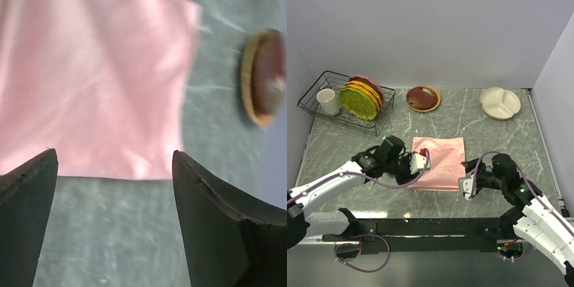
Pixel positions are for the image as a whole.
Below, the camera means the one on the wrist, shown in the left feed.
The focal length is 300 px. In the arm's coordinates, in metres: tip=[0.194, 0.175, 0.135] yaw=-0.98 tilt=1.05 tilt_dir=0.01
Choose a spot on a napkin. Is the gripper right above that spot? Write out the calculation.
Napkin: at (81, 63)
Going straight down, the gripper lands at: (10, 135)
Error right in the image ~ 0.073 m
Error up in the image ~ 0.066 m
Image right, in the arm's axes = (cos(yaw), sin(yaw)) = (cos(-0.98), sin(-0.98)) = (0.557, -0.830)
Image up, in the arm's axes = (-sin(yaw), cos(yaw)) = (0.830, 0.557)
Move = error right * image right + error up * image up = 0.073 * (0.557, -0.830) + 0.066 * (0.830, 0.557) = (0.095, -0.024) m
New position = tip + move = (0.194, 0.175) + (0.095, -0.024) = (0.289, 0.151) m
Distance to move = sqrt(0.095**2 + (-0.024)**2) = 0.098 m
Lined up (within 0.02 m)? 0.098 >= 0.02, so no
